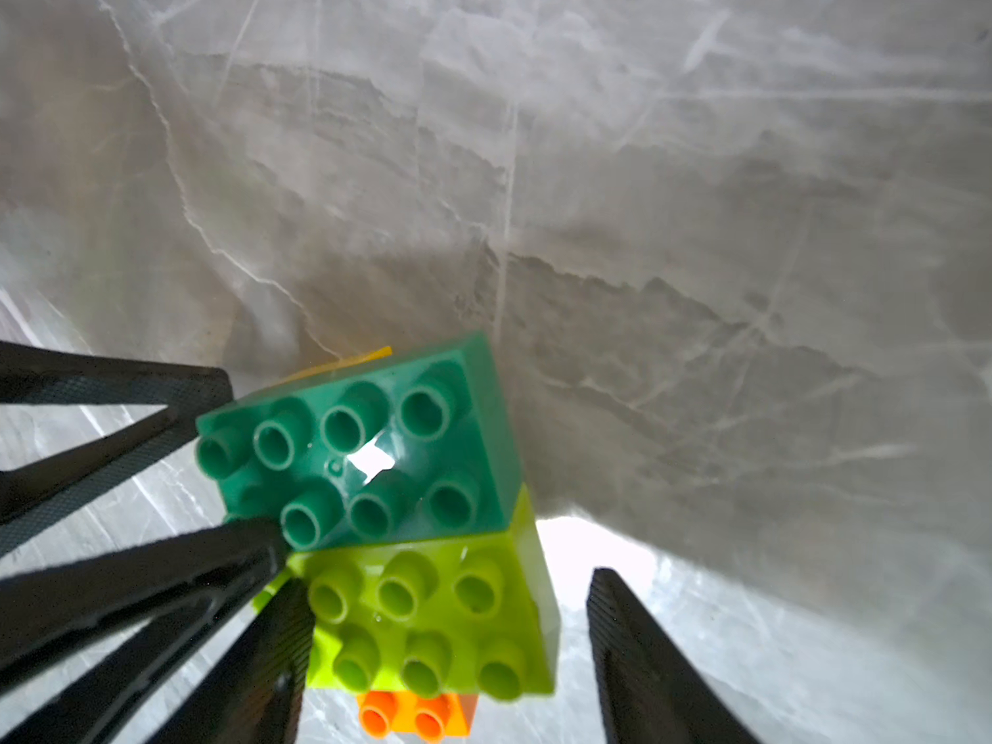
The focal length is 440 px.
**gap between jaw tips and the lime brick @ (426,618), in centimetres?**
~0.9 centimetres

